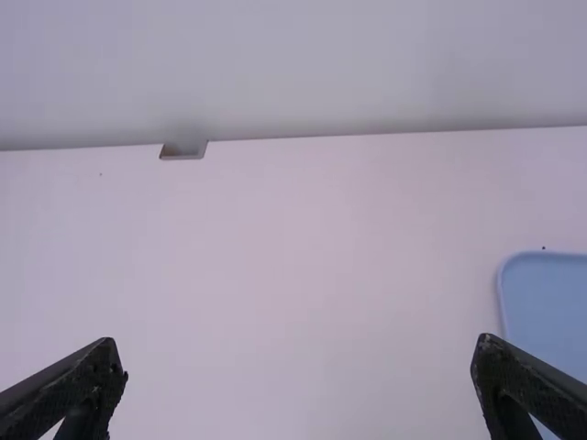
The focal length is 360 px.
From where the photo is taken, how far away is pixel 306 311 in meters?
0.343

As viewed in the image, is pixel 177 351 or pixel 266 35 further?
pixel 266 35

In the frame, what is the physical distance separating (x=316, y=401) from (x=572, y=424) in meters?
0.265

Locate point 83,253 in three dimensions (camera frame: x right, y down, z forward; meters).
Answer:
(-0.247, 0.034, 0.418)

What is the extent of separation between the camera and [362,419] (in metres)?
0.287

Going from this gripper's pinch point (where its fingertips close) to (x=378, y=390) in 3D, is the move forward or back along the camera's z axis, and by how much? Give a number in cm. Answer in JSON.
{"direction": "forward", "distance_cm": 20.2}

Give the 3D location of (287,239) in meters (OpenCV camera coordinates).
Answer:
(-0.008, 0.017, 0.388)

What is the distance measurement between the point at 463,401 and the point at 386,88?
13.06 inches

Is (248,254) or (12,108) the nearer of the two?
(248,254)

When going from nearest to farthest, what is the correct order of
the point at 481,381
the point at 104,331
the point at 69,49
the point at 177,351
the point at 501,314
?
the point at 481,381 < the point at 501,314 < the point at 177,351 < the point at 104,331 < the point at 69,49

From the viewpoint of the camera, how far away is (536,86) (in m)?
0.400

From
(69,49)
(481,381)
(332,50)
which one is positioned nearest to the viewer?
(481,381)

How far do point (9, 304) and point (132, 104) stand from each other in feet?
0.917

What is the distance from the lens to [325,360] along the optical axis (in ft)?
1.037

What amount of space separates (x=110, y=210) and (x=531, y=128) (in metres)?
0.523

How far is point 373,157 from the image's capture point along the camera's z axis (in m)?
0.435

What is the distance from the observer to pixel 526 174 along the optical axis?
0.391 meters

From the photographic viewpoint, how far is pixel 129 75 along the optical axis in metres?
0.437

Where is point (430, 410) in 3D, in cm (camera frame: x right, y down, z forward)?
(10.8, 14.8, 28.4)

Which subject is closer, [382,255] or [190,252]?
[382,255]

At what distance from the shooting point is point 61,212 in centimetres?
45.9

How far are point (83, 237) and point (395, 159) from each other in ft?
1.267

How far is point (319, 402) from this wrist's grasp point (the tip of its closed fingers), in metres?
0.234

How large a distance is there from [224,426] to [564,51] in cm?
48.6

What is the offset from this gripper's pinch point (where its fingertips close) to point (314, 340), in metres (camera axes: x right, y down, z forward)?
(0.017, 0.071, 0.232)

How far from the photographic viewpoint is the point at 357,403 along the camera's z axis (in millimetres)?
294

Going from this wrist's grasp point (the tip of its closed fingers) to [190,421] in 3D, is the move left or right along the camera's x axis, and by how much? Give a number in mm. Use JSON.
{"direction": "left", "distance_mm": 90}
